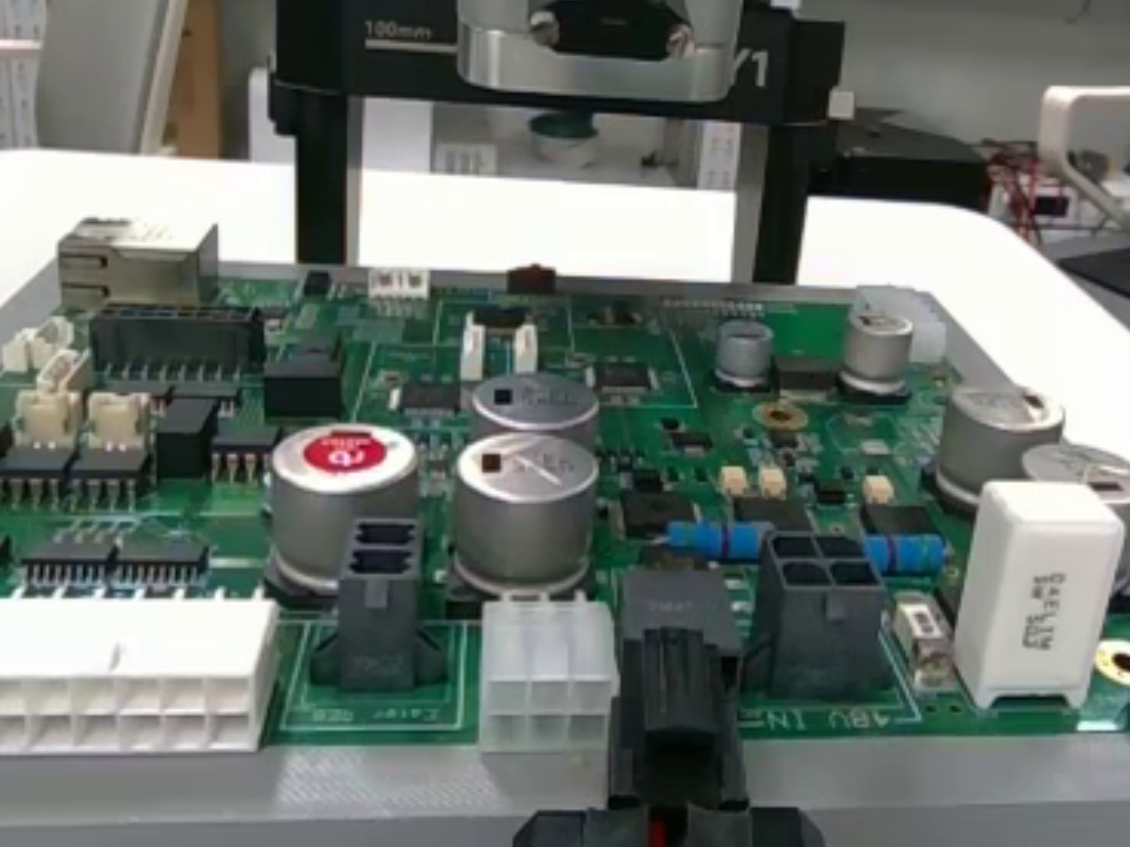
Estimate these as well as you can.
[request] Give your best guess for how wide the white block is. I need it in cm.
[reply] Roughly 1.7 cm.
